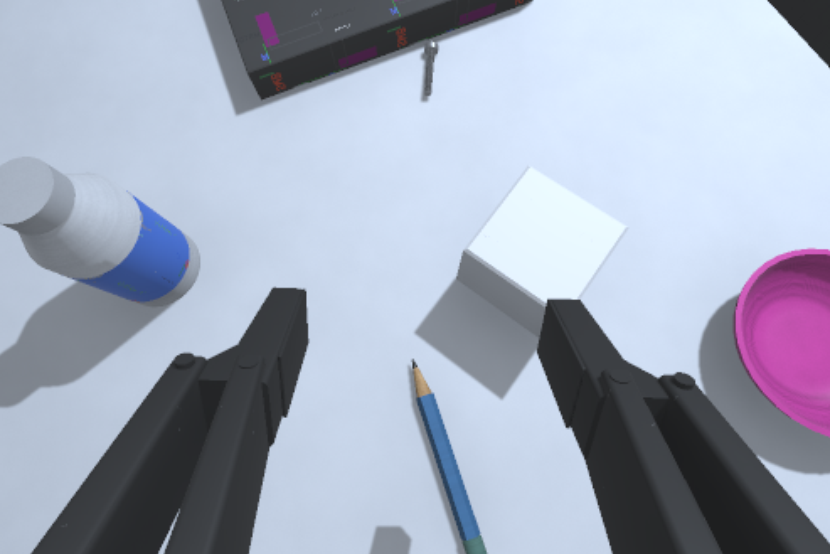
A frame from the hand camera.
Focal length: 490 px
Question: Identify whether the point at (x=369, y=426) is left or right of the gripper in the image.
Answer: left

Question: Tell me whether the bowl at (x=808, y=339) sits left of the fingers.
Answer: nope

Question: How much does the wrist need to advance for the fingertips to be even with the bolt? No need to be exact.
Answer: 225 millimetres

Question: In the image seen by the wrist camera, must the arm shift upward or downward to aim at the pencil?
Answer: down

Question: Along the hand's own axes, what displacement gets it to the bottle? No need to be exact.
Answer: left by 146 millimetres, then up by 1 millimetre, then forward by 67 millimetres

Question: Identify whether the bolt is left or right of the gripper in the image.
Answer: right

